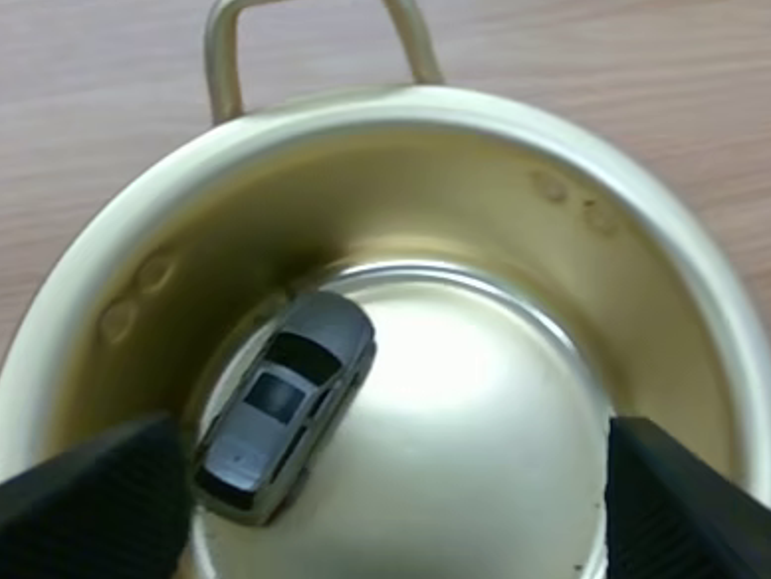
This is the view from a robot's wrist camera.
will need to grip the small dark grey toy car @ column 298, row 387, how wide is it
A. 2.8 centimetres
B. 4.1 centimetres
A
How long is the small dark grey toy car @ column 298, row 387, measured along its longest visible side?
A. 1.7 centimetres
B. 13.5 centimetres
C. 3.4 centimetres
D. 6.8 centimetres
D
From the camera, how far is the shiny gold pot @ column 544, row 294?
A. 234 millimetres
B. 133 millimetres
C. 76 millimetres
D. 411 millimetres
A
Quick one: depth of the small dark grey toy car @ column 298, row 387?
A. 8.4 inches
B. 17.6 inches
A
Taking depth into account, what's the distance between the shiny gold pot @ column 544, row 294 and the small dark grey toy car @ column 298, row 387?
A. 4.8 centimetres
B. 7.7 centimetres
B
